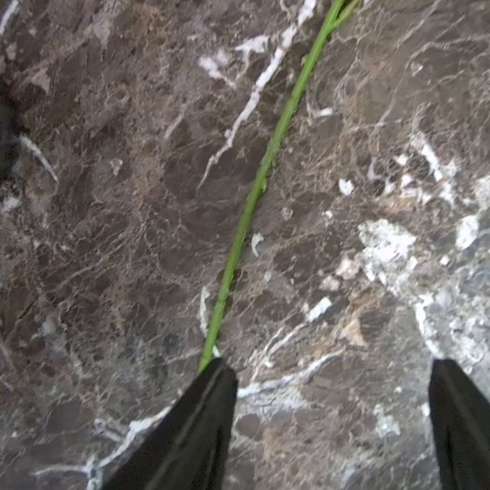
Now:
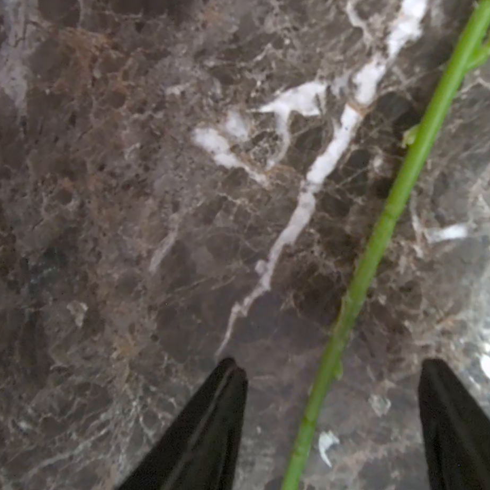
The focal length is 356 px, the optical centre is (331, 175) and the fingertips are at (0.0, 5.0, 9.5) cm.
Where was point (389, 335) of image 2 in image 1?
[293, 170]
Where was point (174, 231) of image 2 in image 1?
[181, 114]
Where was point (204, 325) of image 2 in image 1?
[192, 170]
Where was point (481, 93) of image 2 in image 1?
[339, 43]
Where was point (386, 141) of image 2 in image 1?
[296, 65]
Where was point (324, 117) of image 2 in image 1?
[266, 53]
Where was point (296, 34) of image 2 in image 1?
[255, 12]
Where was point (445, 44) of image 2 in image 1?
[322, 20]
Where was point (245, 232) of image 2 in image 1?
[221, 114]
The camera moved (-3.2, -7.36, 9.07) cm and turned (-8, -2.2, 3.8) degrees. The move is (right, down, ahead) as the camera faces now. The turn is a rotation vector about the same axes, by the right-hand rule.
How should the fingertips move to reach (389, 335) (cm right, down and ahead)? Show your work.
Same point in image 1: (293, 170)
Lens distortion: small
Without the rotation = (293, 170) rotated by (8, 2.2, -3.8) degrees = (305, 122)
Disparity in y = 122 - 335 = -213 px
Pixels from centre = 122 - 175 = -53 px
Depth = (focal length * move down - pixels from centre * move ahead) / disparity = (356 * (-7.36) - (-53) * 9.07) / (-213) = (-2620.16 - (-480.71)) / (-213) = -2139.45 / (-213) = 10.0 cm
Right of the camera ~ 1.6 cm
Down from the camera ~ 4.2 cm
Offset = (right, down, depth) - fingertips = (1.6, 4.2, 10.0) - (0.0, 5.0, 9.5) = (1.6, -0.8, 0.5) cm
Would closing now pinch that exact spot? maybe
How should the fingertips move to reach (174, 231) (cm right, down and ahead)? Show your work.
Same point in image 1: (181, 114)
Lens distortion: small
Without the rotation = (181, 114) rotated by (8, 2.2, -3.8) degrees = (187, 73)
Disparity in y = 73 - 231 = -158 px
Pixels from centre = 73 - 175 = -102 px
Depth = (focal length * move down - pixels from centre * move ahead) / disparity = (356 * (-7.36) - (-102) * 9.07) / (-158) = (-2620.16 - (-925.14)) / (-158) = -1695.02 / (-158) = 10.7 cm
Right of the camera = (x - centre x) * depth / focal length = (174 - 331) * 10.7 / 356 = -4.7 cm
Down from the camera = (y - centre y) * depth / focal length = (231 - 175) * 10.7 / 356 = 1.7 cm
Offset = (right, down, depth) - fingertips = (-4.7, 1.7, 10.7) - (0.0, 5.0, 9.5) = (-4.7, -3.3, 1.2) cm
Would closing now pinch that exact spot? no
